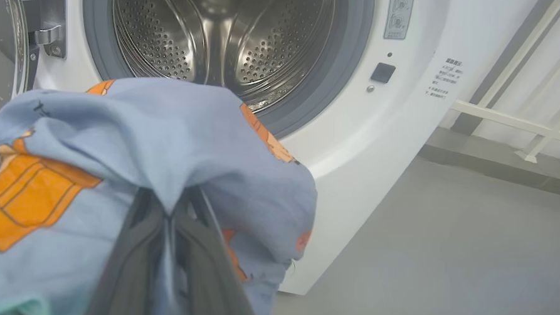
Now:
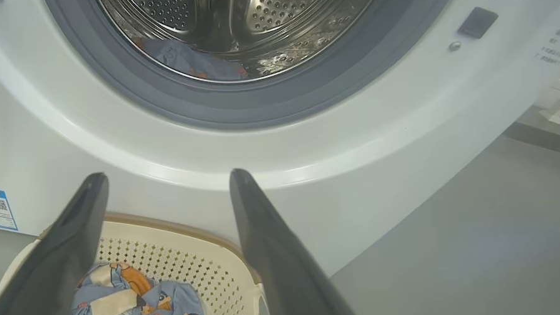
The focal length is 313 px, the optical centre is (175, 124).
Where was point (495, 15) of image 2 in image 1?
[393, 67]
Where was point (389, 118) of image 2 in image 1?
[336, 142]
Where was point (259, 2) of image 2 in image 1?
[245, 60]
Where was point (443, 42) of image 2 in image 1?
[362, 86]
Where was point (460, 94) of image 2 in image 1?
[381, 122]
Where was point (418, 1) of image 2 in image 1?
[338, 60]
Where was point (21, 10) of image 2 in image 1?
[76, 65]
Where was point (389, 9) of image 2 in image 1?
[322, 65]
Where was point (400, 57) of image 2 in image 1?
[334, 97]
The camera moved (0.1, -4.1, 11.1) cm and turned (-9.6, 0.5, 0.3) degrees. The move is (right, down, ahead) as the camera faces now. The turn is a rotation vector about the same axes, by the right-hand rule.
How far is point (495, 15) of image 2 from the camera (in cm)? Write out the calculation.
In image 1: (393, 67)
Lens distortion: too large to triangulate
Depth ≈ 22.7 cm
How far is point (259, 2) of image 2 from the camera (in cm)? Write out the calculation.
In image 1: (245, 60)
Lens distortion: small
With the camera's turn undone = (245, 60) rotated by (9.6, -0.5, -0.3) degrees = (245, 3)
Shift in x = 245 − 259 = -14 px
Pixels from centre = 245 − 175 = 70 px
Depth = (focal length × move right − pixels from centre × move ahead) / shift = (313 × 0.1 − 70 × 11.1) / (-14) = (31.3 − 777) / (-14) = -745.7 / (-14) = 53.3 cm
